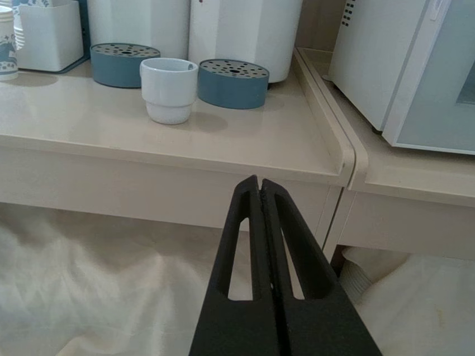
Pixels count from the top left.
For my depth test, please say which of the cup located at 169,74 and the white cloth located at 67,289 is the farther object.

The white cloth.

How wide is the cup located at 169,74, so I know how far to open the claw?

Roughly 7.1 centimetres.

